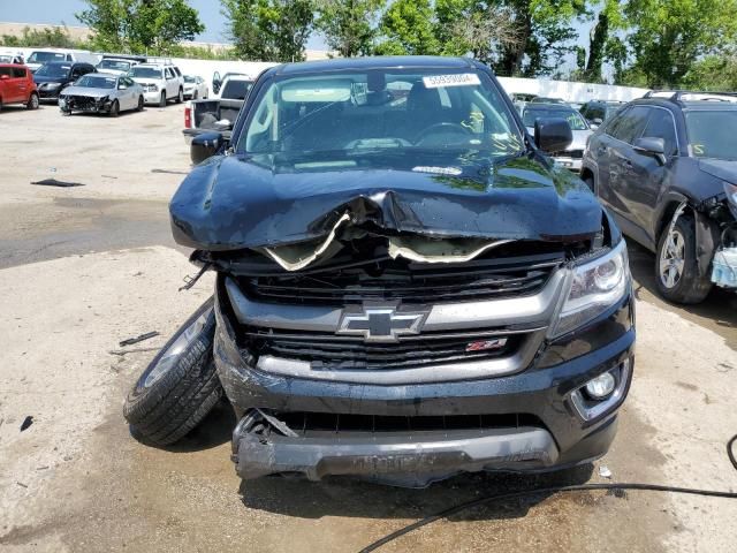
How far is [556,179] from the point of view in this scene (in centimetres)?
315

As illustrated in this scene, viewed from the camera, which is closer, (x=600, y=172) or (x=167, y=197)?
(x=600, y=172)

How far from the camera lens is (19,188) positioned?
36.9ft

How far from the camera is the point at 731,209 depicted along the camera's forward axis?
5.29m

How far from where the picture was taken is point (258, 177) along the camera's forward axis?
10.2 ft

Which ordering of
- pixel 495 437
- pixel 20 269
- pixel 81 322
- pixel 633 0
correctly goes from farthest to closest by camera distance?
pixel 633 0 → pixel 20 269 → pixel 81 322 → pixel 495 437

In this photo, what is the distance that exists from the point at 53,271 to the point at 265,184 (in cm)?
446

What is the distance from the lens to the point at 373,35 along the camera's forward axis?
4450cm

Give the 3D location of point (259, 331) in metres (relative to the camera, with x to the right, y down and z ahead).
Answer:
(-0.43, 0.22, 2.70)

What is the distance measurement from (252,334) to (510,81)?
38.3 metres

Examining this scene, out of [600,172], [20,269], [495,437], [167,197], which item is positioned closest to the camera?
[495,437]

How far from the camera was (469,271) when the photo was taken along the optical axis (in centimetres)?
257

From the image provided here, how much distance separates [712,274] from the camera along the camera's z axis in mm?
5457

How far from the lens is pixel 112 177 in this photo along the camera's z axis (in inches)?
498

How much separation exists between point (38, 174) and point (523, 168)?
468 inches

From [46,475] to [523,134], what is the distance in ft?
10.3

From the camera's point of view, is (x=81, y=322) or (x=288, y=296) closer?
(x=288, y=296)

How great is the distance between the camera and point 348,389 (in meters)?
2.54

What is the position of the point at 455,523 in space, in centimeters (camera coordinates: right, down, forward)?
(38, 107, 299)

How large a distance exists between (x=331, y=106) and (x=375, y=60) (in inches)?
24.7

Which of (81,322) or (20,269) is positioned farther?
(20,269)

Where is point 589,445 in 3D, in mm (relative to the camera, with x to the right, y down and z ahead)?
(878, 672, 2734)

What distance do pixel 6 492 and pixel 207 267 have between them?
1.57m
